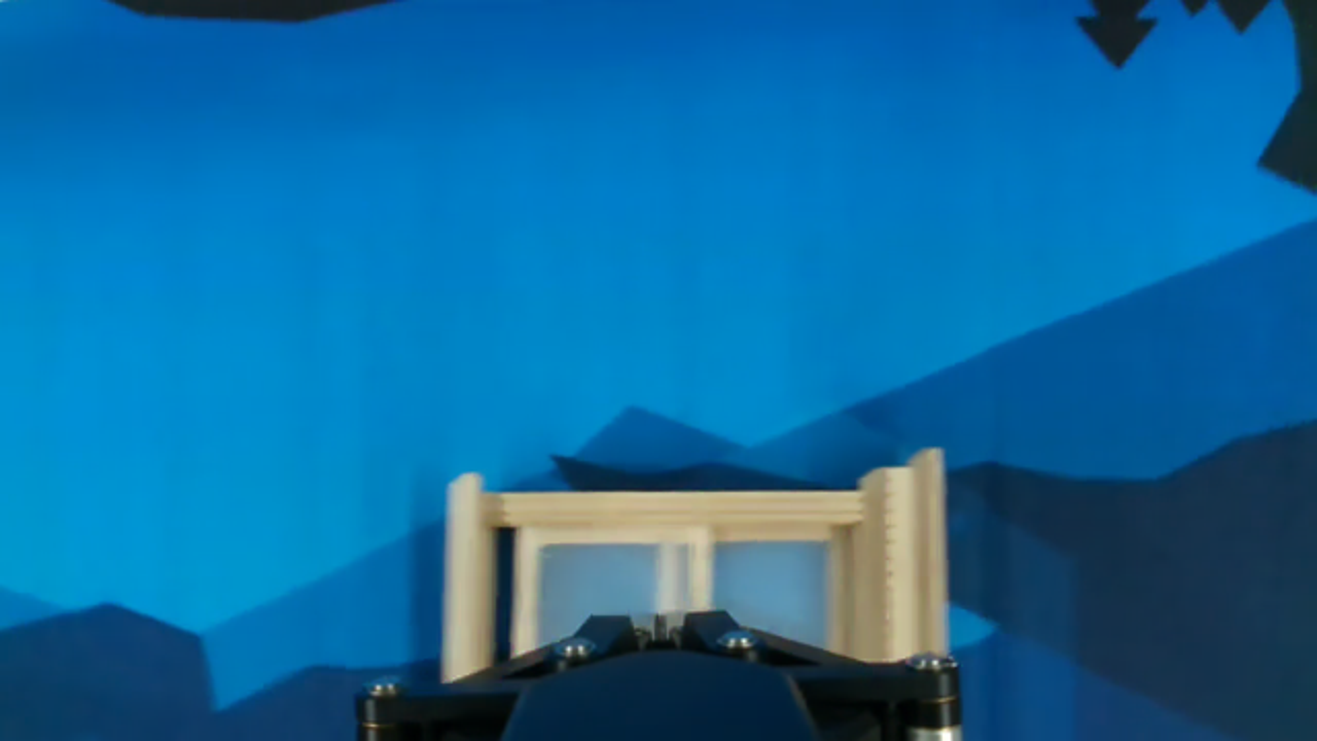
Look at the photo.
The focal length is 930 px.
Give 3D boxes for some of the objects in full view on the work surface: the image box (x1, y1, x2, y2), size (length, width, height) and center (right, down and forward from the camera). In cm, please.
wooden frame: [442, 449, 949, 681], [15.0, 6.3, 2.5], [1.0, 5.8, 28.3] cm

